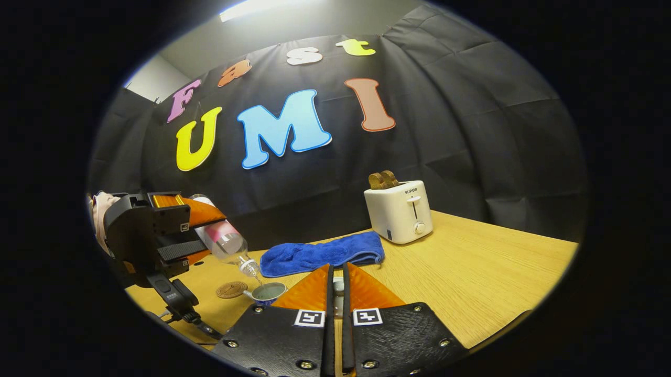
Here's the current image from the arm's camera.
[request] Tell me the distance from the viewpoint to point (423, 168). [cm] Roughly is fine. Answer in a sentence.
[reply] From the viewpoint of this photo, point (423, 168) is 63 centimeters away.
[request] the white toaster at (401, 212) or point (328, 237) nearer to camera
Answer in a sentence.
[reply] Comparing the white toaster at (401, 212) with point (328, 237), the nearer to the camera is the white toaster at (401, 212).
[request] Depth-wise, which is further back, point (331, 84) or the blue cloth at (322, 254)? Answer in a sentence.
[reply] Of point (331, 84) and the blue cloth at (322, 254), the camera is farther from point (331, 84).
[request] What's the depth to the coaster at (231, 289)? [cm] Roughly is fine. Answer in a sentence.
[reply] The scene depth at the coaster at (231, 289) is 27 centimeters.
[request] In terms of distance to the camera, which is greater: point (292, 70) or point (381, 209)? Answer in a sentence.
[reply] Of point (292, 70) and point (381, 209), the more remote from the camera is point (292, 70).
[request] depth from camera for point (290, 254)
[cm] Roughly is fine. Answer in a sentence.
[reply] Measured from the camera, point (290, 254) is 43 centimeters away.
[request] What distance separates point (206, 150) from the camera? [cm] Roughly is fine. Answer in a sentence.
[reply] Point (206, 150) lies at roughly 56 centimeters from the camera.
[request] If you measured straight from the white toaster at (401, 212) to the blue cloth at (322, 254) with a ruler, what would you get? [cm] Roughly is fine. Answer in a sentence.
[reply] distance from the white toaster at (401, 212) to the blue cloth at (322, 254) is roughly 23 centimeters
